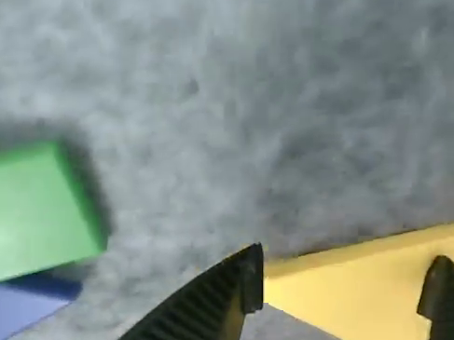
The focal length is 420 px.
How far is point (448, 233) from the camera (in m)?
0.118
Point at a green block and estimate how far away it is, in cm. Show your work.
Location: (44, 224)
Edge pixels: (18, 149), (48, 268)
Size in the image = sqrt((48 - 18)**2 + (268 - 149)**2) = 123 px
Physical size ~ 3.6 cm
Distance = focal length * physical size / size in the image = 420 * 3.6 / 123 = 12.3 cm
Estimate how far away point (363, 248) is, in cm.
12.3
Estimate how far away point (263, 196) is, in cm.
12.0
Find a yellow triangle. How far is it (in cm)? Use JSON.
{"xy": [356, 292], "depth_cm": 12.6}
